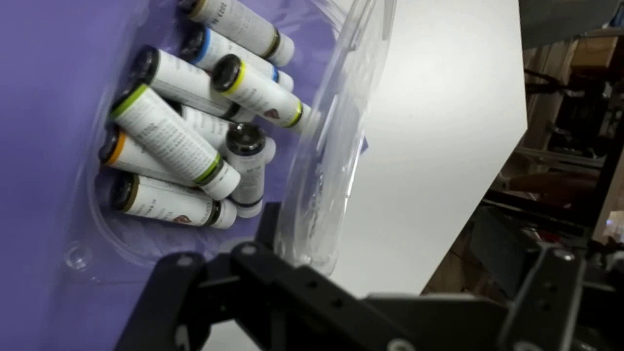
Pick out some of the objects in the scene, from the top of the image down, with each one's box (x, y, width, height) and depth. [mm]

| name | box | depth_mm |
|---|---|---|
| white bottle | [179, 0, 115, 67] | 217 |
| white bottle | [180, 24, 114, 68] | 208 |
| white bottle | [131, 45, 123, 75] | 198 |
| white bottle | [212, 54, 100, 79] | 208 |
| white bottle | [111, 83, 129, 117] | 180 |
| white bottle | [169, 102, 107, 61] | 209 |
| white bottle | [224, 123, 42, 95] | 210 |
| white bottle | [98, 125, 98, 62] | 190 |
| white bottle | [110, 173, 126, 56] | 206 |

